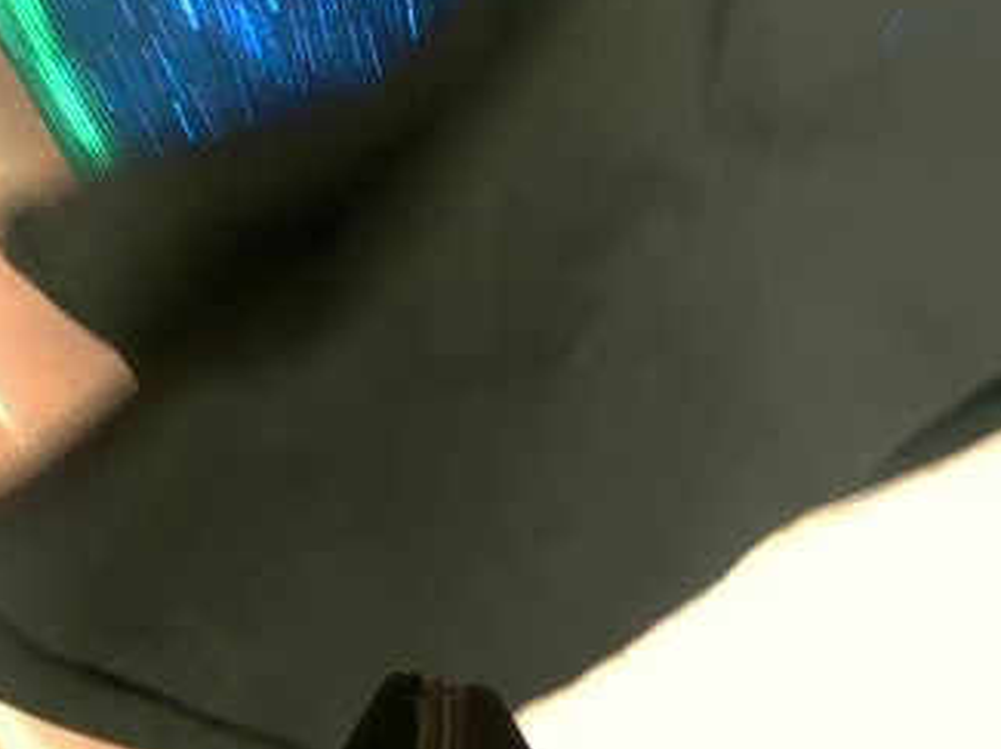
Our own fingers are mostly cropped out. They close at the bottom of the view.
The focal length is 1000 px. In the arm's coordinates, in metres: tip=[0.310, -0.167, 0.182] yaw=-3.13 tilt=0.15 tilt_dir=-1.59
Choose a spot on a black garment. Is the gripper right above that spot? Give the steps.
Black garment: at (546, 315)
Spot straight below the gripper: (433, 369)
Error right in the picture ≈ 0.023 m
Error up in the picture ≈ 0.011 m
Picture right, in the arm's axes = (cos(yaw), sin(yaw)) = (cos(-3.13), sin(-3.13)) = (-1.000, -0.012)
Picture up, in the arm's axes = (-sin(yaw), cos(yaw)) = (0.012, -1.000)
Move = error right * picture right + error up * picture up = 0.023 * (-1.000, -0.012) + 0.011 * (0.012, -1.000) = (-0.023, -0.011) m
New position = tip + move = (0.310, -0.167) + (-0.023, -0.011) = (0.287, -0.178) m
Distance to move = sqrt((-0.023)^2 + (-0.011)^2) = 0.025 m
Lined up (within 0.02 m)? 0.025 >= 0.02, so no
